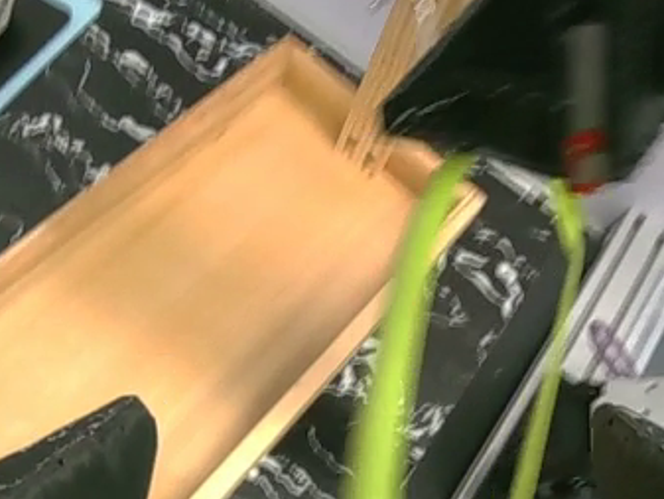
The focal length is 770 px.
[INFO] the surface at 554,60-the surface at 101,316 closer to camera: The surface at 554,60.
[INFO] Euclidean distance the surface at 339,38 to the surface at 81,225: 34 cm.
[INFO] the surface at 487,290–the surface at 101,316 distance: 34 cm.
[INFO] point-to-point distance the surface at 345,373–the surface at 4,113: 37 cm.
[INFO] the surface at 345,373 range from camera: 64 cm.
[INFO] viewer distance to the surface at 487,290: 71 cm.
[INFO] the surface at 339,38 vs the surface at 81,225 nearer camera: The surface at 81,225.
